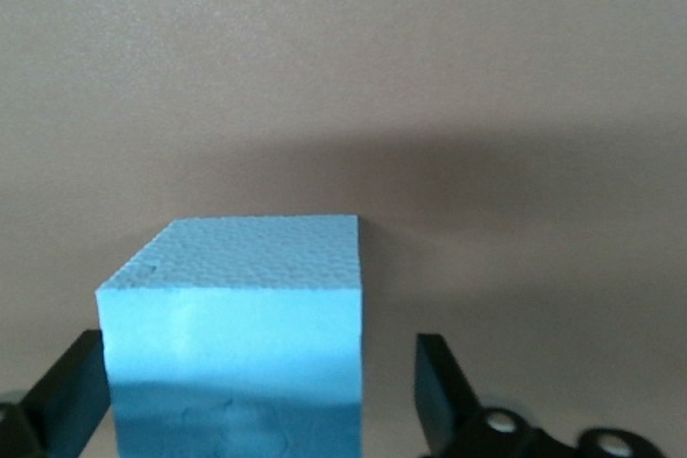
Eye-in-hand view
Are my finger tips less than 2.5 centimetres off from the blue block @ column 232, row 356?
no
